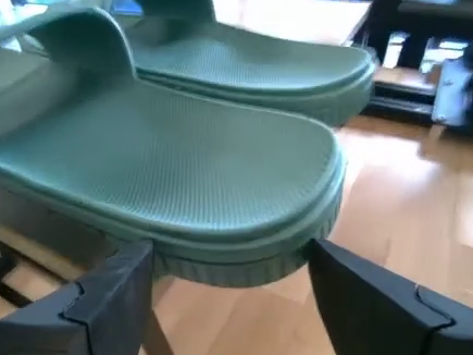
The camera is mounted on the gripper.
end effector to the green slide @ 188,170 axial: 3 cm
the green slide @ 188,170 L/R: Left
